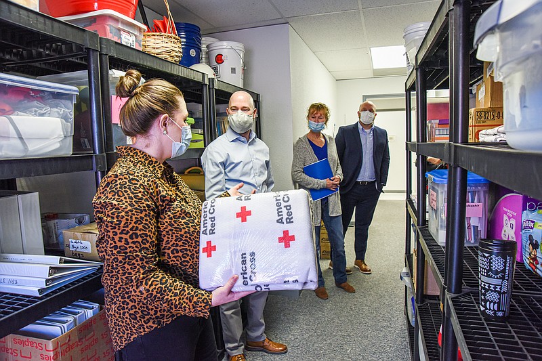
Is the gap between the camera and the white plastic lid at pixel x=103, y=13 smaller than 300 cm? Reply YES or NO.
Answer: YES
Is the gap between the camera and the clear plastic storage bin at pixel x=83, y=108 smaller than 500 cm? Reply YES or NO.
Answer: YES
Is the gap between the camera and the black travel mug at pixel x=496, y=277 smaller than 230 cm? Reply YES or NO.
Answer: YES
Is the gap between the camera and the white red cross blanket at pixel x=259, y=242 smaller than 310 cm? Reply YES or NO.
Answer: YES
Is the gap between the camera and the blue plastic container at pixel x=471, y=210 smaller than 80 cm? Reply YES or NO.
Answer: NO
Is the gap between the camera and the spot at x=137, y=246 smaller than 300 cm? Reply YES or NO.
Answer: YES
